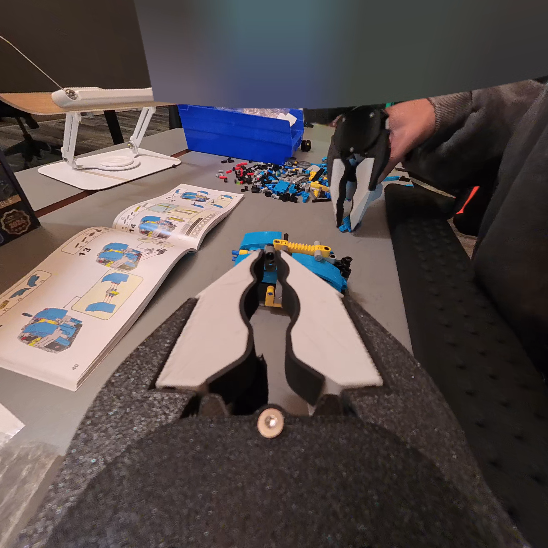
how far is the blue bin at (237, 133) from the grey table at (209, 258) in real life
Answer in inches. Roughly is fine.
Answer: 16
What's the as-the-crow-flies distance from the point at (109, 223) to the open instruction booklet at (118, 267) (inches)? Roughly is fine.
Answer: 5
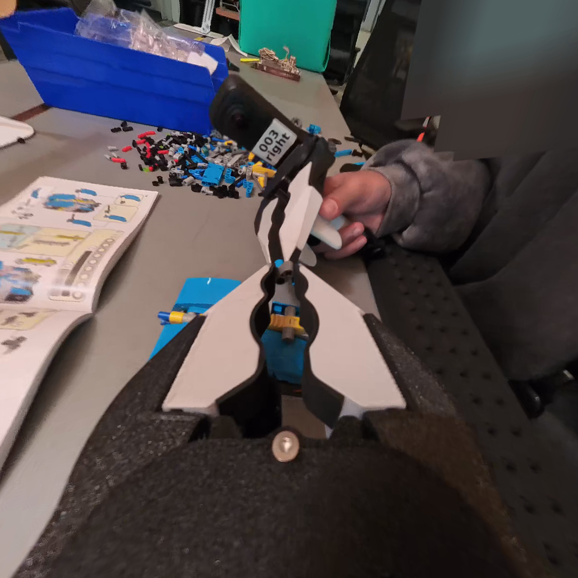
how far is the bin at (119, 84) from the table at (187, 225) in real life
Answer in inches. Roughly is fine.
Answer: 12
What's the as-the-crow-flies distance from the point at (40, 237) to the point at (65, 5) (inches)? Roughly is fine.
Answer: 65
